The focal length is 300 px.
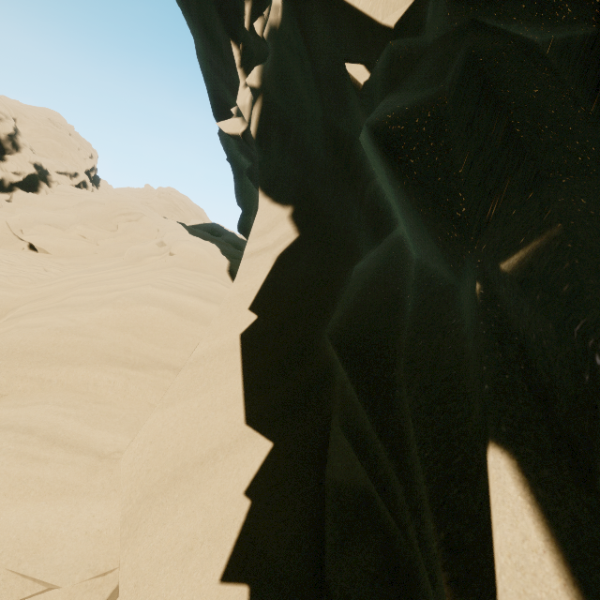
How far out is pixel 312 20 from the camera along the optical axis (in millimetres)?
4586

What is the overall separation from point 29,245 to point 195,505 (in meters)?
14.8

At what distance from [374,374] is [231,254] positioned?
620 inches

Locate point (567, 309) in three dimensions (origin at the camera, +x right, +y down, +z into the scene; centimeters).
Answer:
(56, 2, 63)

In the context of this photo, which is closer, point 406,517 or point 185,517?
point 406,517

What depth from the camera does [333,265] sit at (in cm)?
477

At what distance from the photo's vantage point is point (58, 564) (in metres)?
2.86

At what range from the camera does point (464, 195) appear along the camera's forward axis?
1.23m

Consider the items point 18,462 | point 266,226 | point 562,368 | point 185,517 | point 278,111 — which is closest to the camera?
point 562,368

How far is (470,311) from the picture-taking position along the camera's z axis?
1.06m

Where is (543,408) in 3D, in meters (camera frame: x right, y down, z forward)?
(0.56, 0.25, 0.70)

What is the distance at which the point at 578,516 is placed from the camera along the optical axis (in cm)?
56

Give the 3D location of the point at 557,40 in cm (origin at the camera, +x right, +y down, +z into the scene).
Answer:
(127, -127, 148)

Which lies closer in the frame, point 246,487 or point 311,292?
point 246,487

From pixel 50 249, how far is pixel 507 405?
1566 cm

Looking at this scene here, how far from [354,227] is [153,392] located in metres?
4.36

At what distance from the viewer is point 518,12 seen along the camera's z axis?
1.54 meters

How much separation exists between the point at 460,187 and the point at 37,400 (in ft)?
18.4

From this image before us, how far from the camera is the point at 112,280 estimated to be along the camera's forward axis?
25.7ft

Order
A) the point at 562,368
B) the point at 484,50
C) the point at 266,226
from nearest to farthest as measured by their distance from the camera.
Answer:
the point at 562,368
the point at 484,50
the point at 266,226

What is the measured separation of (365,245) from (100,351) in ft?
15.4

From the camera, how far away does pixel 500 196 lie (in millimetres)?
1079

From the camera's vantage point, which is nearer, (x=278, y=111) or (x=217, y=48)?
(x=278, y=111)
